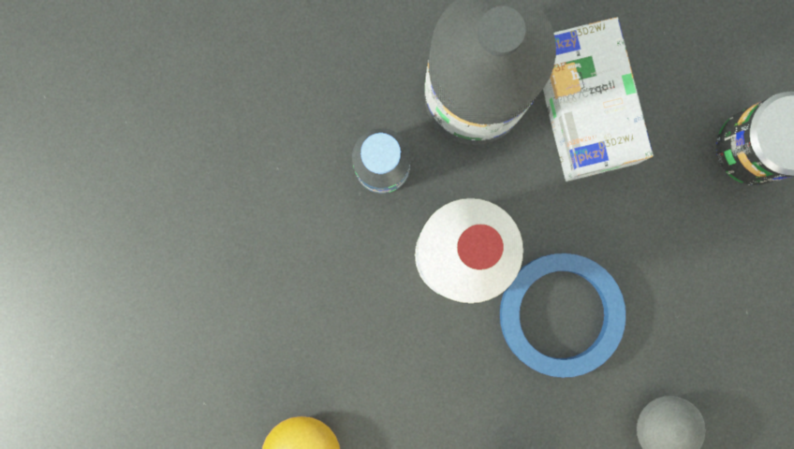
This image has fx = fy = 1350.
1. Find the distance between the bottle at (469,251) and the camera. I need it in inches. Answer in JSON.
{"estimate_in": 34.3}
2. What distance separates the surface at (711,130) from the camera in inches? Answer in JSON.
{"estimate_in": 46.3}
3. How far into the scene is the surface at (777,179), counting from the camera in inches? Answer in JSON.
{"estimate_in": 43.2}
4. Measure how far the ball at (670,425) and the bottle at (469,251) are from each other. I need it in inches. Answer in JSON.
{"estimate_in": 13.1}
5. More than 60 inches between the camera and the ball at (670,425)? Answer in JSON.
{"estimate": false}
6. Is it more than 20 inches from the camera to the surface at (471,218)? Answer in JSON.
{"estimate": true}
7. camera to the surface at (737,115) distance pls
I need it in inches. Answer in JSON.
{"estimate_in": 44.8}
8. For this image, determine the depth of the surface at (408,224). I need it in inches. Answer in JSON.
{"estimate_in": 46.2}
